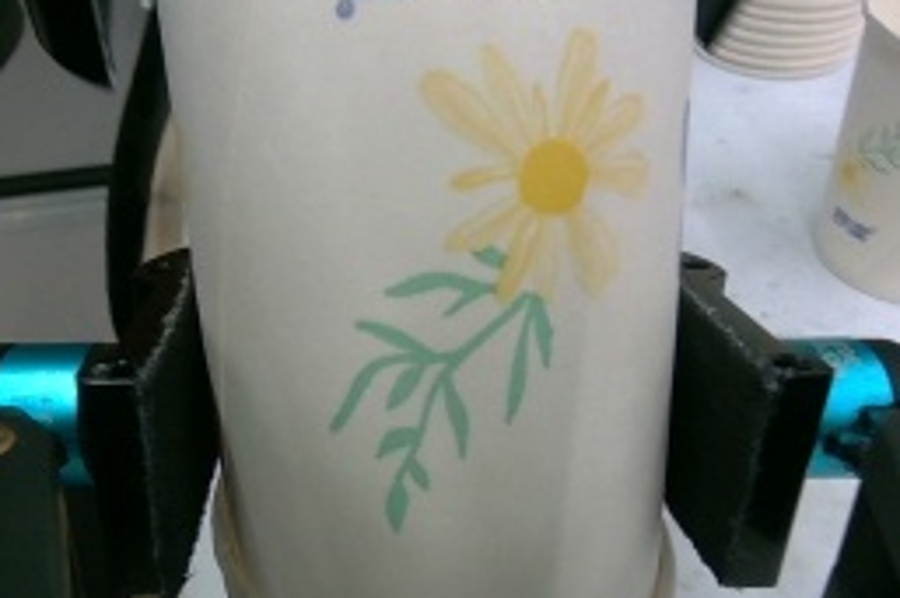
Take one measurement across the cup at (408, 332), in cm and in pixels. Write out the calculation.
Physical span ≈ 5.1 cm
Endpoints: (204, 332), (670, 332)
Span in the image = 670 - 204 = 466 px
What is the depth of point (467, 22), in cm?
6.6
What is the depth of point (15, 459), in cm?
6.9
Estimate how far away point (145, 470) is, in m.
0.079
